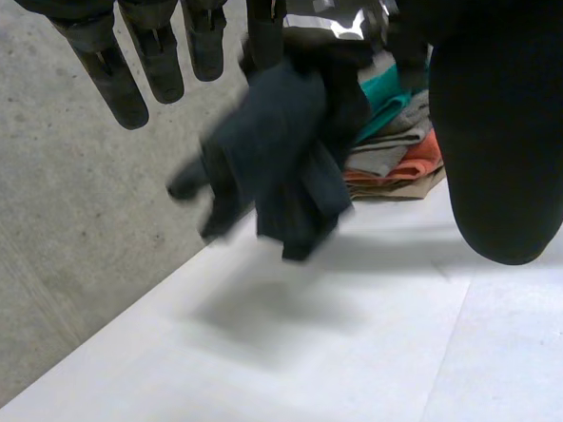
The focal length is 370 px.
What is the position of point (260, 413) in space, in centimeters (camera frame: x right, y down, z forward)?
(-1.9, 18.2, 33.2)

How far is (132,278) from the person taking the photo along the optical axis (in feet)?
2.221

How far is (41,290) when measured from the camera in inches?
22.39

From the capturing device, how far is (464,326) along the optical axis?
0.331 meters

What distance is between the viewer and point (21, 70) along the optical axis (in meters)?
0.567

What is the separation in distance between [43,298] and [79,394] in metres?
0.178

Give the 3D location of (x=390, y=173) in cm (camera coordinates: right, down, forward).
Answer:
(17.8, -6.1, 61.1)

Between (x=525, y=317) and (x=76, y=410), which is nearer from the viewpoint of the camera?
(x=525, y=317)

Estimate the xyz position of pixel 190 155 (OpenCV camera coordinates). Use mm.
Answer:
(-192, -118, 789)

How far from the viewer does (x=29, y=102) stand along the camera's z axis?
0.572 m

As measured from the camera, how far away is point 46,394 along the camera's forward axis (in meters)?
0.506

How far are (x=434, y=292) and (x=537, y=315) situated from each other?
0.094 m

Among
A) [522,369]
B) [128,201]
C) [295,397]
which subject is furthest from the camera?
[128,201]

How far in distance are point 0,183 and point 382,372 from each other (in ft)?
1.877

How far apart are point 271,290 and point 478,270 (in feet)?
0.854

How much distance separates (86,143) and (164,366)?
0.402m

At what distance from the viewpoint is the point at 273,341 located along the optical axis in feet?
1.366

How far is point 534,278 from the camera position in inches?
13.73

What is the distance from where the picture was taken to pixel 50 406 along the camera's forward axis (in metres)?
0.475

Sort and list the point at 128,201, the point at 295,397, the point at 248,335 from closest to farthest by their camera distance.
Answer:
1. the point at 295,397
2. the point at 248,335
3. the point at 128,201

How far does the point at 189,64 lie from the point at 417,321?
27.05 inches

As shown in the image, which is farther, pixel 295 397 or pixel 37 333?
pixel 37 333

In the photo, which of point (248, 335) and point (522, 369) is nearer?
point (522, 369)
